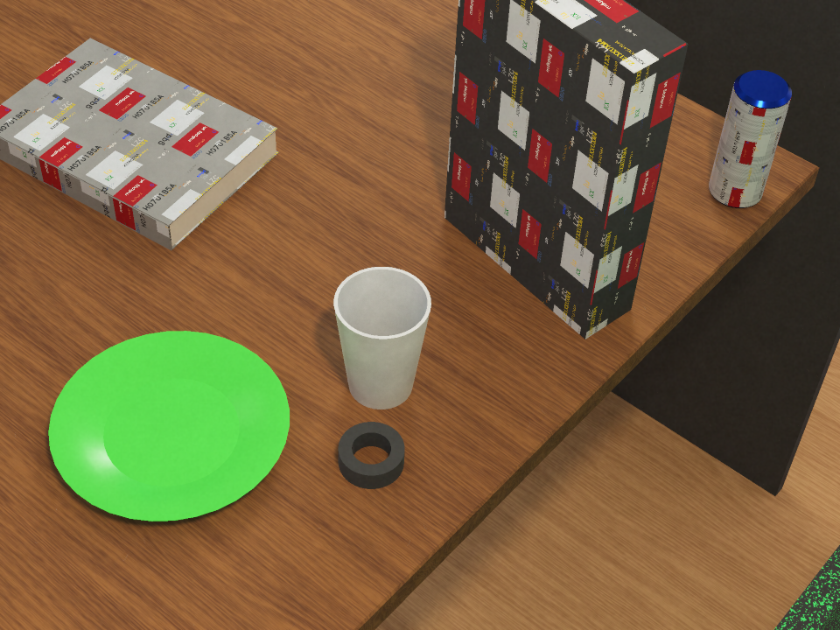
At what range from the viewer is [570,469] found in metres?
2.24

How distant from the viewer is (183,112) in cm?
142.8

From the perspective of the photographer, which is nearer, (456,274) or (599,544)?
(456,274)

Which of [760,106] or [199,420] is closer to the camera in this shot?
[199,420]

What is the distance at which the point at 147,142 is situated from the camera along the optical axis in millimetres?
1397

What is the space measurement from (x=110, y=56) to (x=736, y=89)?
627 millimetres

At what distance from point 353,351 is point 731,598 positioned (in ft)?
3.67

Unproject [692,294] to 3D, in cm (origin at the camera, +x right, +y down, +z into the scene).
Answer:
(25.1, -1.9, 133.6)

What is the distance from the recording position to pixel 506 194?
1.28 meters

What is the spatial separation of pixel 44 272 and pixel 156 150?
0.534ft

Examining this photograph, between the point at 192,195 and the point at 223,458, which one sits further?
the point at 192,195

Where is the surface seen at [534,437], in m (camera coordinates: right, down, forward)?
(0.096, 0.103, 1.218)

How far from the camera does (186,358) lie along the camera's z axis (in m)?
1.25

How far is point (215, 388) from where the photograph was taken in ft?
4.05

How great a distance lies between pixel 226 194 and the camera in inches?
54.83

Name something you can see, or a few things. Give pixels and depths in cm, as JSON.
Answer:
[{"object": "cup", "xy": [381, 313], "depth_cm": 122.8}, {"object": "can", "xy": [749, 138], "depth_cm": 134.1}]

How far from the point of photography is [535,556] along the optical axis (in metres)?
2.13

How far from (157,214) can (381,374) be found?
291mm
